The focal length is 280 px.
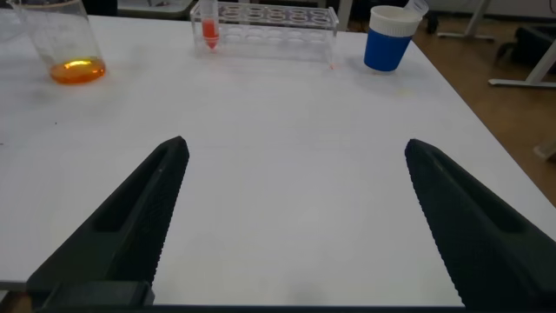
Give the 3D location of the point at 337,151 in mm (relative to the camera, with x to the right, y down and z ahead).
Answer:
(75, -10, 342)

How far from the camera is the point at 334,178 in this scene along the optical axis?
311 millimetres

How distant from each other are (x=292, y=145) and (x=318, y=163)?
0.135 ft

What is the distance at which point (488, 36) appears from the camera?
108.94 inches

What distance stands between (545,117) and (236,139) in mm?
2261

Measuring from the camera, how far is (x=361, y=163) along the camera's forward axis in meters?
0.33

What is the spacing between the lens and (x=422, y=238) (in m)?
0.26

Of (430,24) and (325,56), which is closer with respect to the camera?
(325,56)

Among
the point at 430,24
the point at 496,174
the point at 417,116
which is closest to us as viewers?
the point at 496,174

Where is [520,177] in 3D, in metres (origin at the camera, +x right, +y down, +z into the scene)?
(0.290, 0.021, 0.330)

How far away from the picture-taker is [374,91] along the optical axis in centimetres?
44.9

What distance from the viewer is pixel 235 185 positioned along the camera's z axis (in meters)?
0.30

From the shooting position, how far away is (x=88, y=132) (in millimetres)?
341

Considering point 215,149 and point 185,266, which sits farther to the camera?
point 215,149

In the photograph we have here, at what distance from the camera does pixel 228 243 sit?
9.80 inches

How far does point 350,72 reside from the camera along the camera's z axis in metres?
0.49

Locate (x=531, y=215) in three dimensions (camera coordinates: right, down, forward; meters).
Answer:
(0.268, 0.058, 0.293)

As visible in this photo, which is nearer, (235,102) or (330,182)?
(330,182)

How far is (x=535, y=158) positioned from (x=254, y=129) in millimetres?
1776

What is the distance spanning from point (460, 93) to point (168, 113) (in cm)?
214.2

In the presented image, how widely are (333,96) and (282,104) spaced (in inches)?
3.31

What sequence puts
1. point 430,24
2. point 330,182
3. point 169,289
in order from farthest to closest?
point 430,24 > point 330,182 > point 169,289

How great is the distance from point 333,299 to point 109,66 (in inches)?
18.81
